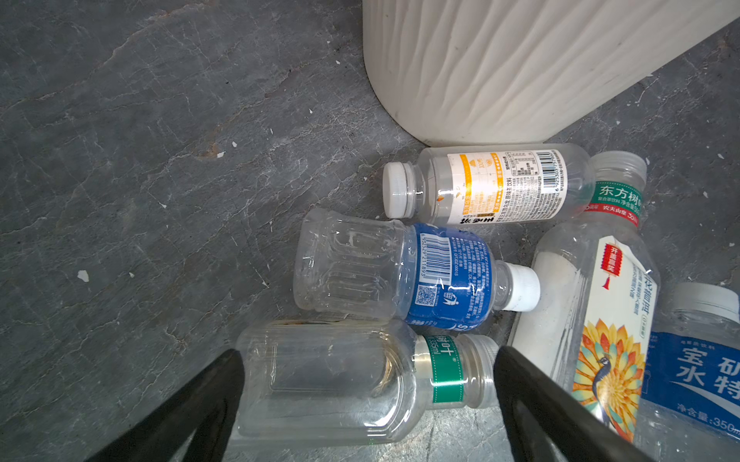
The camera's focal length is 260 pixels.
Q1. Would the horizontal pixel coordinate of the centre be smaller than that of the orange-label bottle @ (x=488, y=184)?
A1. yes

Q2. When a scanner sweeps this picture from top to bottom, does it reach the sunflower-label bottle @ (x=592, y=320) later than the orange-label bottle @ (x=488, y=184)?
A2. yes

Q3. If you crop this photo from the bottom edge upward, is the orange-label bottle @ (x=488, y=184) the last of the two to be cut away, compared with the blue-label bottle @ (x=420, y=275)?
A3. yes

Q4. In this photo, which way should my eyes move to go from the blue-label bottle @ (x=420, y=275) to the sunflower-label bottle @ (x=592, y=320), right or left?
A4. right

